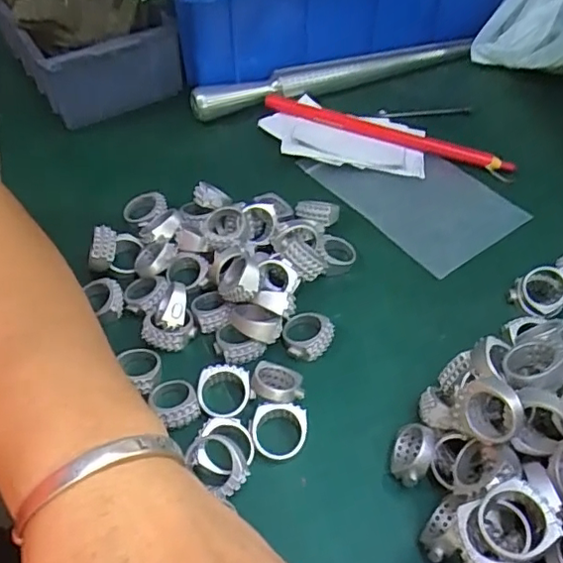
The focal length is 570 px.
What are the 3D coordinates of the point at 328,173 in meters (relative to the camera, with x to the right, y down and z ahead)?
(0.029, -0.066, 0.350)

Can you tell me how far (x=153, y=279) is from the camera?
0.955 feet

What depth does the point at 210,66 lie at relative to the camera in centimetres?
38.1

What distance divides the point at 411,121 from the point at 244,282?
191 mm

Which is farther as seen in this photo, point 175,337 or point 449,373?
point 175,337

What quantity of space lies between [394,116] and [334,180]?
0.255 ft

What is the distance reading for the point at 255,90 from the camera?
0.39m

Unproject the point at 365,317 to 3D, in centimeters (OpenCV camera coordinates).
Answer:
(4.2, 1.8, 28.6)

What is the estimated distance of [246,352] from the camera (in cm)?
26.5

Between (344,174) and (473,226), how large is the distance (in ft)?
0.27

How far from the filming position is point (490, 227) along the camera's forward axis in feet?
1.06

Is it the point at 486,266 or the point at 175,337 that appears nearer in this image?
the point at 175,337

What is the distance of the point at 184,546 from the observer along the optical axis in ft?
0.53

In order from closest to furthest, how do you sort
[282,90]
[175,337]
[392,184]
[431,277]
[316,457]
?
[316,457] < [175,337] < [431,277] < [392,184] < [282,90]

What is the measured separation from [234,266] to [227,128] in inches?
5.72

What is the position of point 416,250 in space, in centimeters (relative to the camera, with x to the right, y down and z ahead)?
(7.4, -1.7, 31.2)

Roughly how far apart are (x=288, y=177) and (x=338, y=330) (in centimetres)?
11.9

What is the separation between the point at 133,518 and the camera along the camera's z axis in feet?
0.53

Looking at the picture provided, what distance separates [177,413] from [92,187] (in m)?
0.27

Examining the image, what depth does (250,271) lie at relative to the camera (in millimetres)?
267

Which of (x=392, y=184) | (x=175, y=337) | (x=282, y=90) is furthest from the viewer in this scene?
(x=282, y=90)

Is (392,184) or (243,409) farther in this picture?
(392,184)

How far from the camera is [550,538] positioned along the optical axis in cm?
17.2
